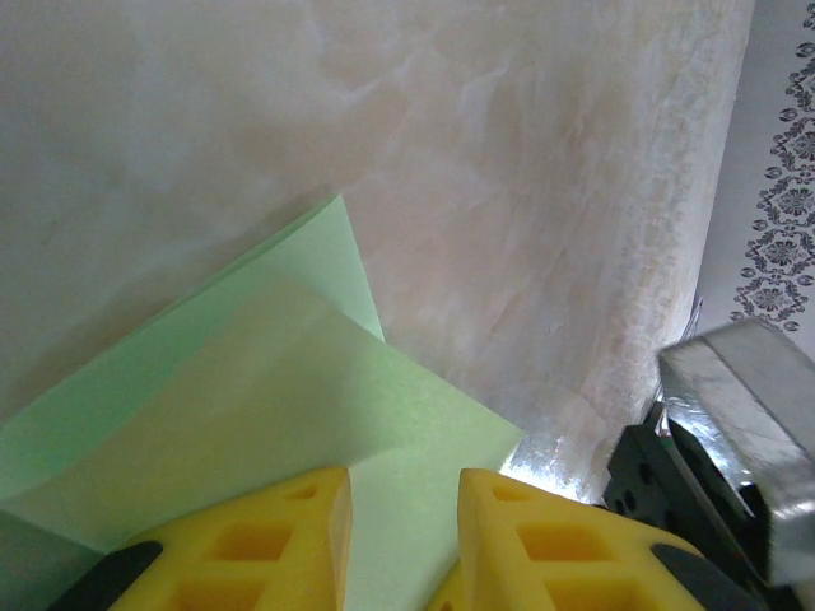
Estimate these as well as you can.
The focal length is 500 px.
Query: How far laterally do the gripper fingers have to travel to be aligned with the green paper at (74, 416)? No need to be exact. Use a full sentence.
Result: Relative to the jaws, the side-to-side position of the green paper at (74, 416) is 4 cm to the left.
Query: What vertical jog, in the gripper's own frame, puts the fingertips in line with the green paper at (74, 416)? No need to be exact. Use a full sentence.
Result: Seen from the wrist camera, the green paper at (74, 416) sits off the gripper axis vertically, at 4 cm up.
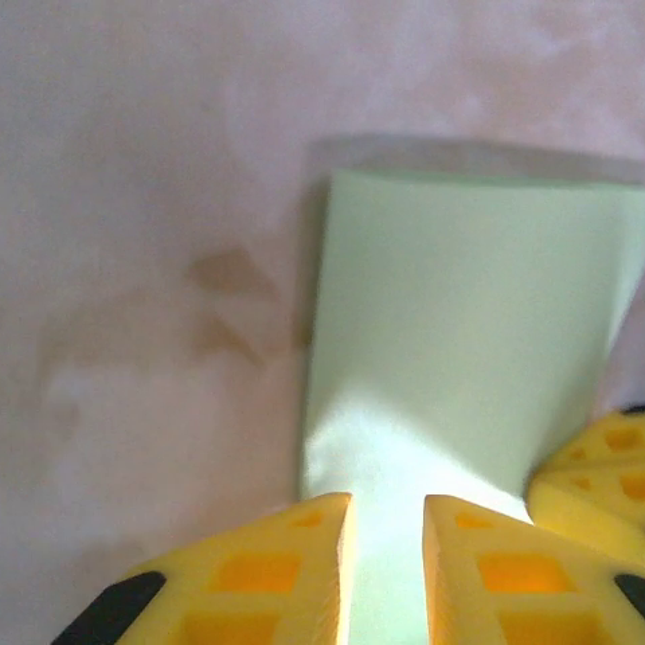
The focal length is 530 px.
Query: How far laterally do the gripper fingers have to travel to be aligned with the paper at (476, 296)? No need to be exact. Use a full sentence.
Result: Relative to the jaws, the side-to-side position of the paper at (476, 296) is 2 cm to the right.
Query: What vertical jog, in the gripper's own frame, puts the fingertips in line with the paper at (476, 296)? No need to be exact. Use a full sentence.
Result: Seen from the wrist camera, the paper at (476, 296) sits off the gripper axis vertically, at 3 cm up.
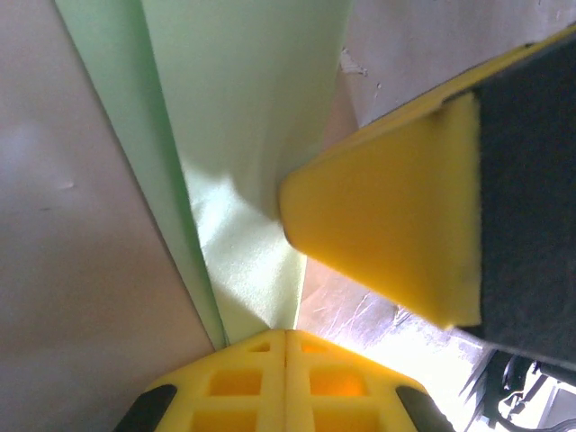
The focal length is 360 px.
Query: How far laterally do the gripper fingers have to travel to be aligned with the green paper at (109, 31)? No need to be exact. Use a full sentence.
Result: Relative to the jaws, the side-to-side position of the green paper at (109, 31) is 3 cm to the left.
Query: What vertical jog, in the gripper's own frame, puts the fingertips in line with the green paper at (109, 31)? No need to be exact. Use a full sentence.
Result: Seen from the wrist camera, the green paper at (109, 31) sits off the gripper axis vertically, at 7 cm up.
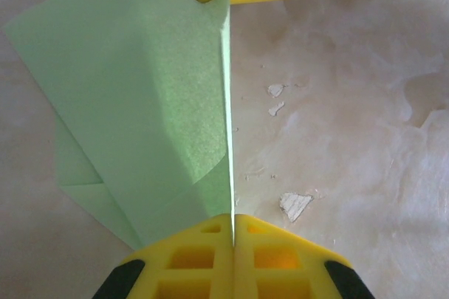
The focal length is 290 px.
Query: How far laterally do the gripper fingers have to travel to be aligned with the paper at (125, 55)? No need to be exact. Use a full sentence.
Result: Relative to the jaws, the side-to-side position of the paper at (125, 55) is 5 cm to the left.
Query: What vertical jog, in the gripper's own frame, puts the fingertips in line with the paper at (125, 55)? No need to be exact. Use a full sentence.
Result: Seen from the wrist camera, the paper at (125, 55) sits off the gripper axis vertically, at 4 cm up.
